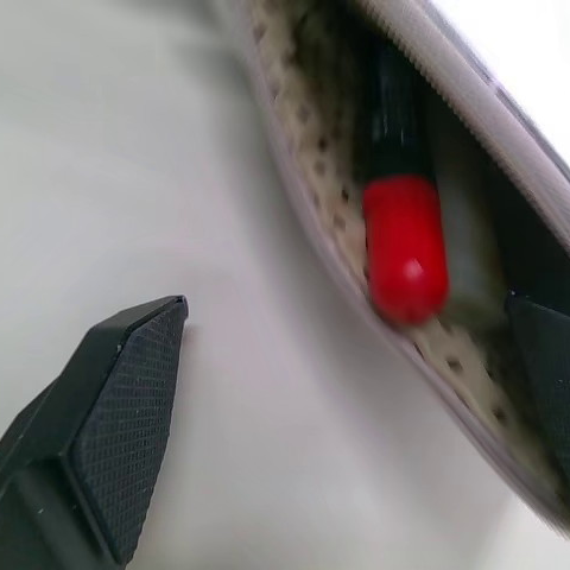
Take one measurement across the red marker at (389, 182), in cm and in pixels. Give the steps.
Real size ≈ 1.5 cm
Endpoints: (366, 185), (432, 178)
Size in the image = √((432 - 366)² + (185 - 178)²) = 66 px
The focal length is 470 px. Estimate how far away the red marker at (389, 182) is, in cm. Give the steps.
Depth = focal length · real size / size in the image = 470 · 1.5 / 66 = 10.7 cm
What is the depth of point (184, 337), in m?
0.105
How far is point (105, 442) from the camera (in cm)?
6.3
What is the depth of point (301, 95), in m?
0.109
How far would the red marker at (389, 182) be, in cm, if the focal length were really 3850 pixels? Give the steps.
Depth = focal length · real size / size in the image = 3850 · 1.5 / 66 = 87.5 cm
